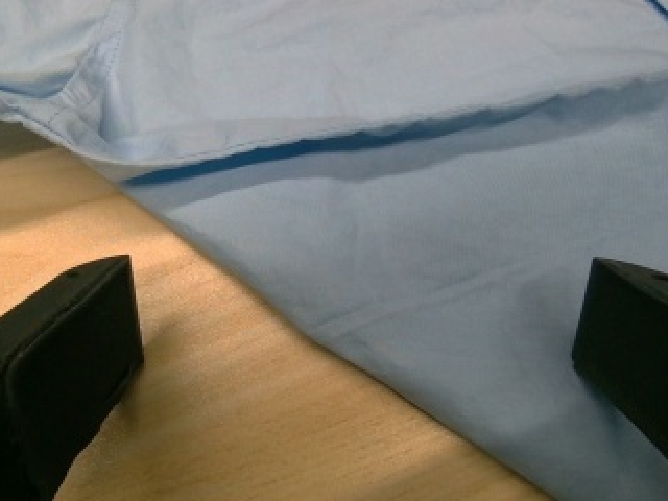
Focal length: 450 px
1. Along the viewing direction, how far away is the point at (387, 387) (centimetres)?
Looks like 9.7 centimetres.
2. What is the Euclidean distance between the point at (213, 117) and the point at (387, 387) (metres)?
They're about 0.082 metres apart.
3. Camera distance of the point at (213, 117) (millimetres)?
Looks like 121 millimetres.
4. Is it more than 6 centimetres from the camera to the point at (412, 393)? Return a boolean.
True
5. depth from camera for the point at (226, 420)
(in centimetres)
Roughly 9.3 centimetres.
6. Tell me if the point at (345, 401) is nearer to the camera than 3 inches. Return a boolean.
False
